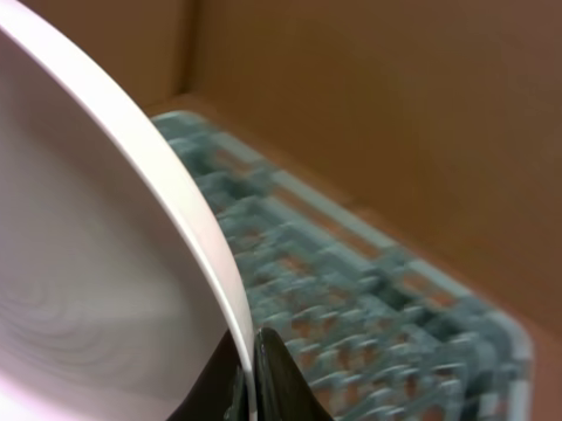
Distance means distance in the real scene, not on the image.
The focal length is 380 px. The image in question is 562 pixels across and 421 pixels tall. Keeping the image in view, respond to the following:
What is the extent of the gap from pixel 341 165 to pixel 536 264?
11.84 inches

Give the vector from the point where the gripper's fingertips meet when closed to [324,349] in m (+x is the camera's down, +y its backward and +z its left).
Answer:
(0.114, -0.317, -0.054)

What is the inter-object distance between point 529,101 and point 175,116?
428 mm

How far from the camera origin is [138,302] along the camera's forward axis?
11.5 cm

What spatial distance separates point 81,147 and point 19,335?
95mm

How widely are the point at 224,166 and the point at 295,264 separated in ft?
0.521

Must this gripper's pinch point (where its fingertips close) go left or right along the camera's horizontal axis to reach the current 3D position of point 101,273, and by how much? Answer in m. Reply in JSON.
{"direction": "left", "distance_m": 0.048}

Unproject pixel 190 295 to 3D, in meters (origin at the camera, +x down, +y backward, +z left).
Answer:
(0.023, -0.102, 0.025)

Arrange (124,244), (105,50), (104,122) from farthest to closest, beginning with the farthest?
(105,50)
(124,244)
(104,122)

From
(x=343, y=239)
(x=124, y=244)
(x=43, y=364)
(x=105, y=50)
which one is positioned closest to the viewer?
(x=124, y=244)

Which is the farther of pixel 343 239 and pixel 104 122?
pixel 343 239

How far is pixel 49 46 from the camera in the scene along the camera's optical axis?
0.065 meters

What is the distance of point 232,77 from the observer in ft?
2.179

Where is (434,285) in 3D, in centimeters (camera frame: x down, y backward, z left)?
(8.4, -43.5, -17.0)

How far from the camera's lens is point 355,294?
1.548 feet

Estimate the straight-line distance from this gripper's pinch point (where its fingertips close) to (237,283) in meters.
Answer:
0.023

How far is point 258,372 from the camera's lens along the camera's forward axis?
74 mm

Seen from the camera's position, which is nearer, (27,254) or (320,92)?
(27,254)

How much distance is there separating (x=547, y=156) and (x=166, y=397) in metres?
0.508

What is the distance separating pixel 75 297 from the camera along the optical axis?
0.123m

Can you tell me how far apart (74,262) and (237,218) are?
0.373 m

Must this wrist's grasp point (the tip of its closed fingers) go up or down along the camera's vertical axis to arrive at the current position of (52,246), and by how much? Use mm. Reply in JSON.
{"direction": "up", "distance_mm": 23}

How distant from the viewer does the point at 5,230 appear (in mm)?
116

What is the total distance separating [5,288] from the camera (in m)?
0.128

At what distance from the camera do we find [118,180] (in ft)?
0.290

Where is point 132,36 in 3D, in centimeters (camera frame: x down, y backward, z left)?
(-25.8, -54.4, 22.0)

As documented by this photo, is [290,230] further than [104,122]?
Yes
